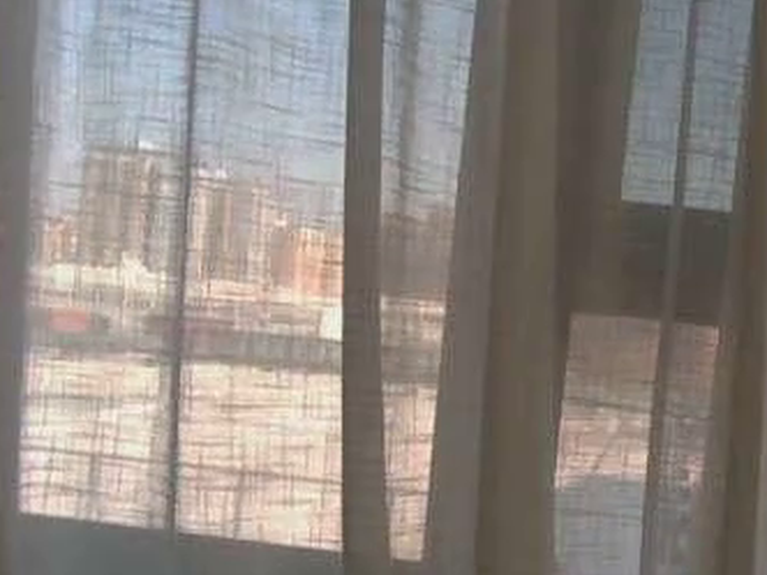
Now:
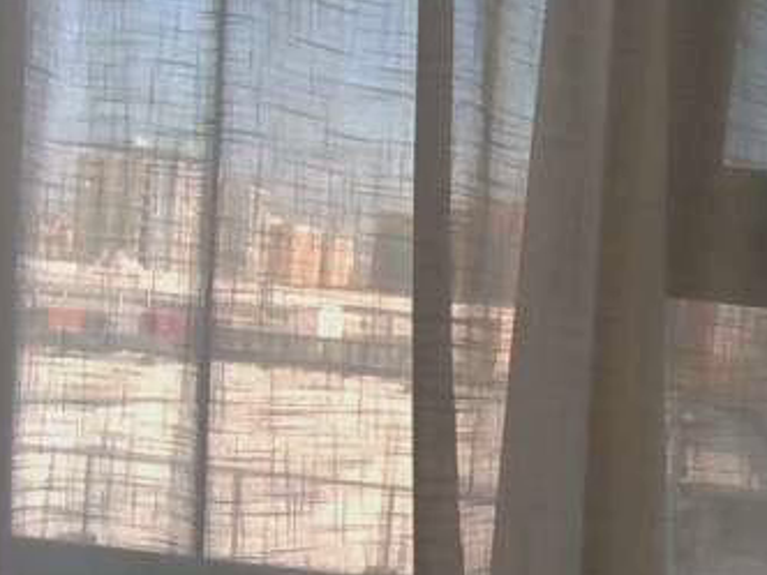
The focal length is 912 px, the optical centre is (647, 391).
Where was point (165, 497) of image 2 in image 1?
[144, 476]
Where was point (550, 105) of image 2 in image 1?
[458, 153]
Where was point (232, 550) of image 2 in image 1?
[197, 518]
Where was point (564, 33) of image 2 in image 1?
[469, 94]
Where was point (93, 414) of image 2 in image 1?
[87, 406]
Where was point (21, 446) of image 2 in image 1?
[27, 433]
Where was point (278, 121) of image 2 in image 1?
[237, 169]
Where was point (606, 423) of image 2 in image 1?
[502, 418]
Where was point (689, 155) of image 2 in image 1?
[571, 195]
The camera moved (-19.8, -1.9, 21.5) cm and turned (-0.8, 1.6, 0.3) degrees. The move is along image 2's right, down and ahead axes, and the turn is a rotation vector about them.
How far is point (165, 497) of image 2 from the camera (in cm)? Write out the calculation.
Match in image 1: (144, 476)
Lens distortion: small
Corrected for the turn = (144, 476) rotated by (0.8, -1.6, -0.3) degrees = (111, 467)
Parallax in x = 111 - 165 = -54 px
Pixels from centre = 111 - 647 = -536 px
Depth = (focal length · move right - pixels from centre · move ahead) / parallax = (912 · (-19.8) - (-536) · 21.5) / (-54) = (-18057.6 - (-11524)) / (-54) = -6533.6 / (-54) = 121.0 cm
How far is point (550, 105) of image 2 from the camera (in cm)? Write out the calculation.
Match in image 1: (458, 153)
Lens distortion: small
Corrected for the turn = (458, 153) rotated by (0.8, -1.6, -0.3) degrees = (429, 139)
Parallax in x = 429 - 550 = -121 px
Pixels from centre = 429 - 647 = -218 px
Depth = (focal length · move right - pixels from centre · move ahead) / parallax = (912 · (-19.8) - (-218) · 21.5) / (-121) = (-18057.6 - (-4687)) / (-121) = -13370.6 / (-121) = 110.5 cm
